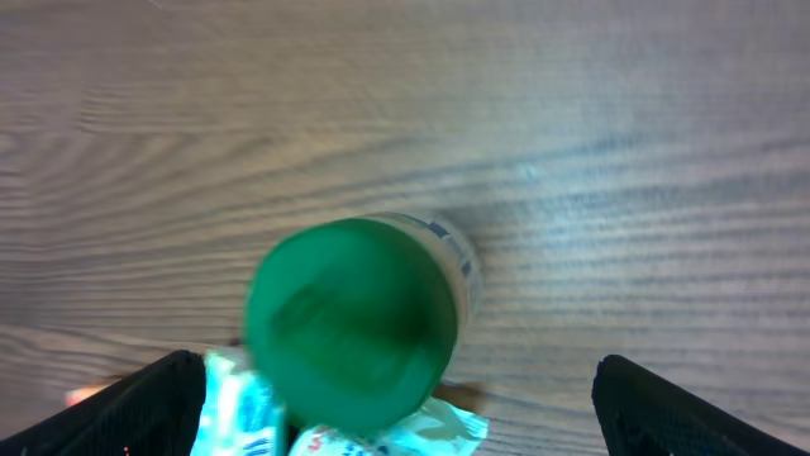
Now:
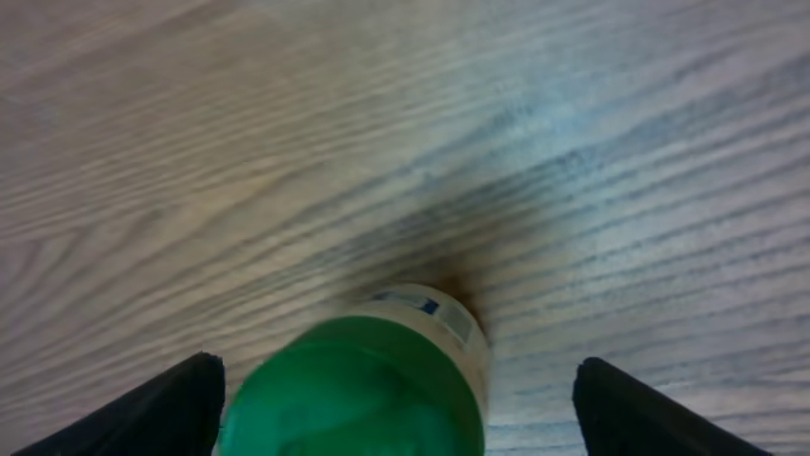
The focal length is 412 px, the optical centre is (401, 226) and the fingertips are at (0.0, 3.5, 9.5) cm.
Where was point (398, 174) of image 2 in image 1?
[500, 165]
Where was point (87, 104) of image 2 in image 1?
[229, 27]
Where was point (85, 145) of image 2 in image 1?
[215, 62]
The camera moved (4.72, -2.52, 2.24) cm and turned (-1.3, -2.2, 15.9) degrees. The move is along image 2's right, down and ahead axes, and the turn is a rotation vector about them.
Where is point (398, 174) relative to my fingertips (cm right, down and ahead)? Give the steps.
In image 1: (500, 165)
Lens distortion: small
Corrected for the turn = (500, 165) rotated by (1.3, 2.2, -15.9) degrees = (495, 128)
Parallax in x = 495 - 398 = 97 px
Pixels from centre = 495 - 401 = 94 px
Depth = (focal length * move right - pixels from centre * move ahead) / parallax = (412 * 4.72 - 94 * 2.24) / 97 = (1944.64 - 210.56) / 97 = 1734.08 / 97 = 17.9 cm
Right of the camera = (x - centre x) * depth / focal length = (398 - 401) * 17.9 / 412 = -0.1 cm
Down from the camera = (y - centre y) * depth / focal length = (174 - 226) * 17.9 / 412 = -2.3 cm
Offset = (right, down, depth) - fingertips = (-0.1, -2.3, 17.9) - (0.0, 3.5, 9.5) = (-0.1, -5.8, 8.4) cm
Between the fingers? no
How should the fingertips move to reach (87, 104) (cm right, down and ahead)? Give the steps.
In image 1: (229, 27)
Lens distortion: small
Corrected for the turn = (229, 27) rotated by (1.3, 2.2, -15.9) degrees = (197, 72)
Parallax in x = 197 - 87 = 110 px
Pixels from centre = 197 - 401 = -204 px
Depth = (focal length * move right - pixels from centre * move ahead) / parallax = (412 * 4.72 - (-204) * 2.24) / 110 = (1944.64 - (-456.96)) / 110 = 2401.6 / 110 = 21.8 cm
Right of the camera ~ -16.8 cm
Down from the camera ~ -6.5 cm
Offset = (right, down, depth) - fingertips = (-16.8, -6.5, 21.8) - (0.0, 3.5, 9.5) = (-16.8, -10.0, 12.3) cm
Between the fingers? no
